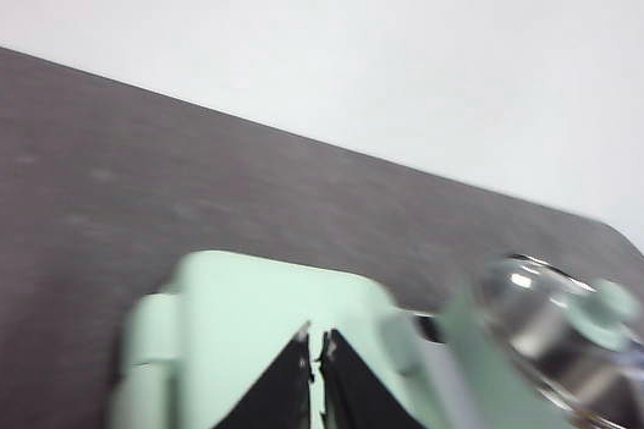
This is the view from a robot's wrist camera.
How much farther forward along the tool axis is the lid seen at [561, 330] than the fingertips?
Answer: 21.6 cm
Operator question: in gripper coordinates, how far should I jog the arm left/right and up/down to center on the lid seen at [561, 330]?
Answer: right 16.1 cm and down 13.1 cm
